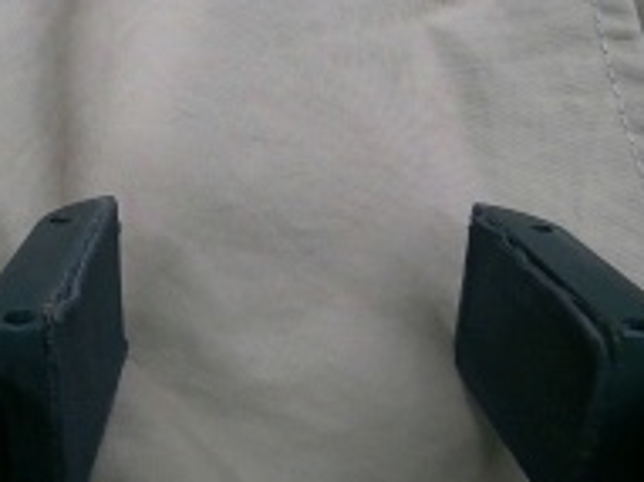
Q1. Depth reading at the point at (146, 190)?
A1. 137 millimeters

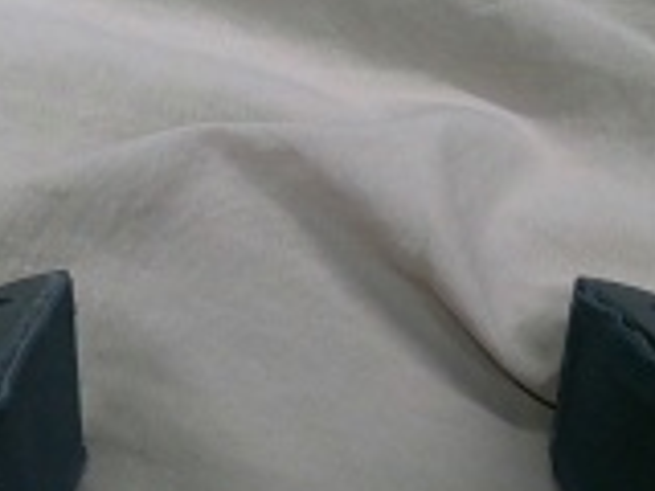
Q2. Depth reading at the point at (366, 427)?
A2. 119 millimeters

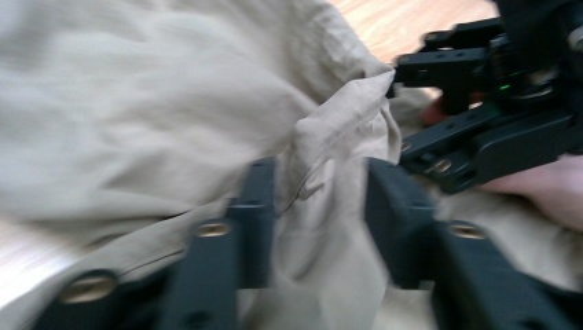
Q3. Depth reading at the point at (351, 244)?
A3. 152 millimeters

